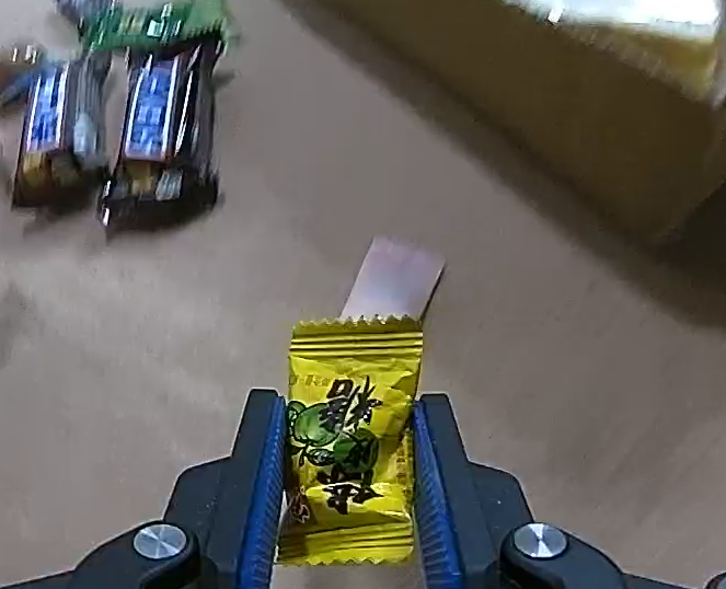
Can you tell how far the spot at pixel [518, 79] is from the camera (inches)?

7.3 in.

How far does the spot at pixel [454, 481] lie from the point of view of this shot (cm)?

9.5 cm.

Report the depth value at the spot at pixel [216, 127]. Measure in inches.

9.2 in.

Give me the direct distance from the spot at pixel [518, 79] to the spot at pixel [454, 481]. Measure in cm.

13.0 cm.

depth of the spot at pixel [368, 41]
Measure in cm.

25.2 cm.

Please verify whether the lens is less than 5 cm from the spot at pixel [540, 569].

No.

